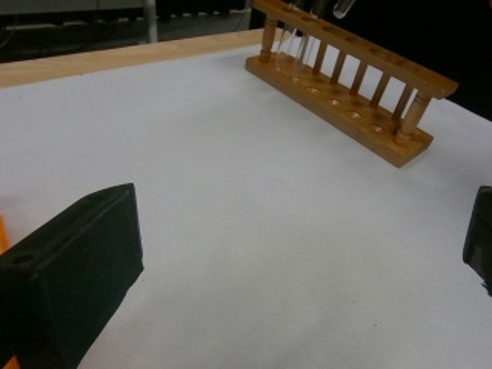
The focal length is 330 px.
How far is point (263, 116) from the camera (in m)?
0.36
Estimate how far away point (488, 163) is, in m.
0.37
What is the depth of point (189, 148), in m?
0.30
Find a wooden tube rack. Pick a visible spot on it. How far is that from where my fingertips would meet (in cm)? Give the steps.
Where the fingertips would meet: at (301, 204), depth ~ 11.2 cm
Wooden tube rack: at (382, 128), depth ~ 35.9 cm
Forward = object depth - fingertip depth = 35.9 - 11.2 = 24.7 cm
Right of the fingertips ~ 11.1 cm
Down from the fingertips ~ -6.7 cm
Distance = sqrt(forward**2 + right**2 + down**2) = sqrt(24.7**2 + 11.1**2 + (-6.7)**2) = 27.9 cm
